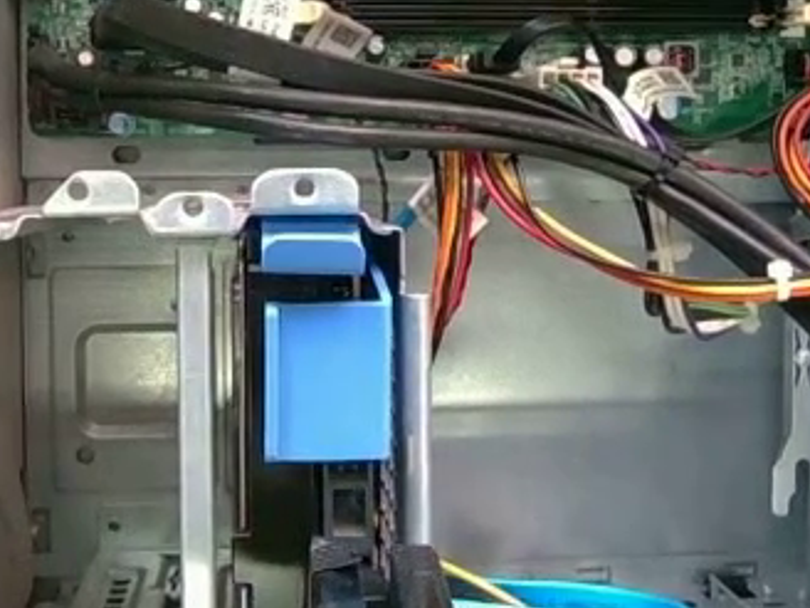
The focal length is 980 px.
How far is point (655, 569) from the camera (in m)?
0.324
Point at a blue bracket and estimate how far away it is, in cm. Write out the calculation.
Position in the image: (327, 349)
Edge pixels: (327, 218), (327, 460)
Apparent span = 460 - 218 = 242 px
True span ≈ 4.0 cm
Depth = focal length · true span / apparent span = 980 · 4.0 / 242 = 16.2 cm
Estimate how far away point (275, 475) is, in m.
0.164
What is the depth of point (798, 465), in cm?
27.3
